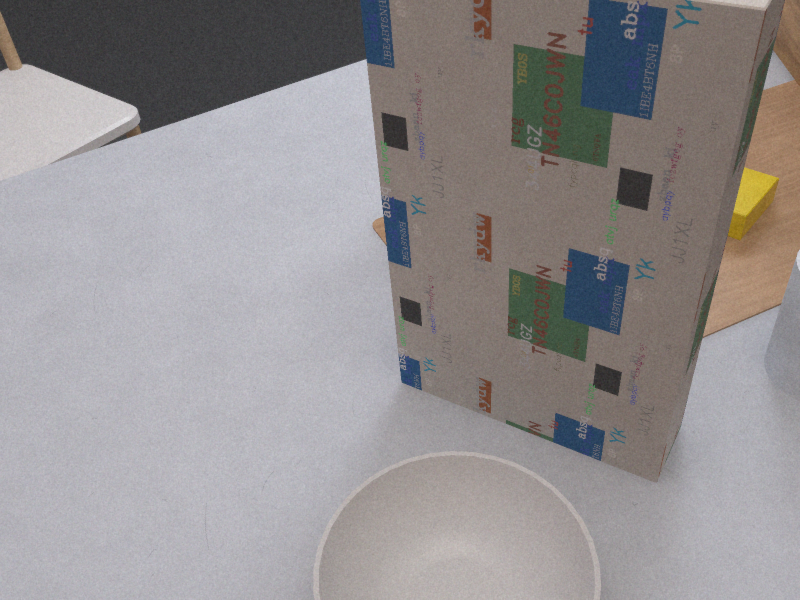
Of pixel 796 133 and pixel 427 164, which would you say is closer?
pixel 427 164

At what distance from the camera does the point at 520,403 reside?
54.2 centimetres

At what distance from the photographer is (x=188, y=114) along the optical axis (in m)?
2.466

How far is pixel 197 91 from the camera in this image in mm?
2578

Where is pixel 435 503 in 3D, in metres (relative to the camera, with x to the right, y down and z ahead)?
(0.022, 0.125, 0.495)

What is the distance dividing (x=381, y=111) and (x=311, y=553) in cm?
27.1

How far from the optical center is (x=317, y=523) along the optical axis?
517 millimetres

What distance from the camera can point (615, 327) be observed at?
0.456 metres

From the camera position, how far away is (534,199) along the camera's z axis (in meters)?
0.430

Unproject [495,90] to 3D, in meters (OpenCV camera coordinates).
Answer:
(0.047, -0.104, 0.401)

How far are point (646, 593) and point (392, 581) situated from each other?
0.483 feet

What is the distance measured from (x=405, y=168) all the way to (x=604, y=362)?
0.164 metres

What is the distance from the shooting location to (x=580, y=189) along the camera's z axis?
411mm

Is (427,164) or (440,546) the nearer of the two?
(427,164)

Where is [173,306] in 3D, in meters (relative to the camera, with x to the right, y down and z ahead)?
(-0.193, 0.006, 0.687)

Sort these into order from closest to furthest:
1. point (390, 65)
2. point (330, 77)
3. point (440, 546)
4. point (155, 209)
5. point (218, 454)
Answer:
point (390, 65)
point (440, 546)
point (218, 454)
point (155, 209)
point (330, 77)

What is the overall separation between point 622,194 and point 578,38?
0.081m

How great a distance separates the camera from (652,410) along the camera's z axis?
48.1 cm

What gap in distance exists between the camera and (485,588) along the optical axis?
0.471 metres

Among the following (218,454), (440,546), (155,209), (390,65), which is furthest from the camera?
(155,209)

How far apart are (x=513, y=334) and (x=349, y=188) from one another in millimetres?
348

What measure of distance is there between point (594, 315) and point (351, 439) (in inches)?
7.90

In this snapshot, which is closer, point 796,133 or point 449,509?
point 449,509
